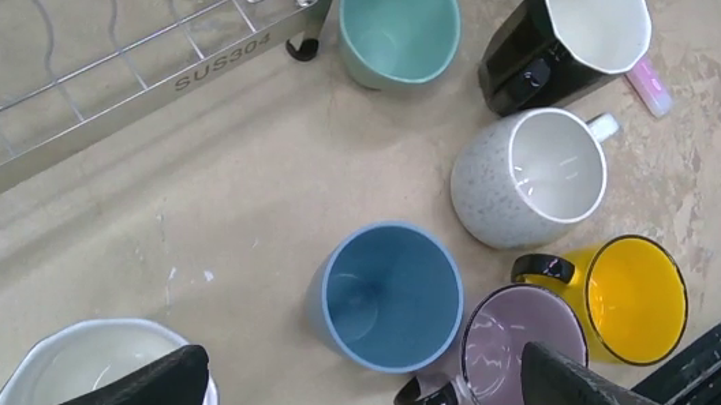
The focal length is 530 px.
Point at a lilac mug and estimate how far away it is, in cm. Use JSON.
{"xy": [501, 319], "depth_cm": 37.5}
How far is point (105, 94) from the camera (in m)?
0.34
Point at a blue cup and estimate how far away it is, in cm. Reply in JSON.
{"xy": [387, 295], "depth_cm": 36.5}
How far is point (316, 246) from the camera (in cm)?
37.2
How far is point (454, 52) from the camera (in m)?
0.36
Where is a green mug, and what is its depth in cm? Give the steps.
Pixel: (399, 6)
Edges: (340, 19), (459, 19)
Size in pixels = 459 − 340 = 119 px
True size ≈ 8.2 cm
Depth = focal length × true size / size in pixels = 530 × 8.2 / 119 = 36.5 cm
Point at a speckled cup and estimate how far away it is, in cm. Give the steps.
Pixel: (538, 146)
Edges: (451, 177), (605, 177)
Size in pixels = 605 − 451 = 154 px
True size ≈ 10.5 cm
Depth = focal length × true size / size in pixels = 530 × 10.5 / 154 = 36.1 cm
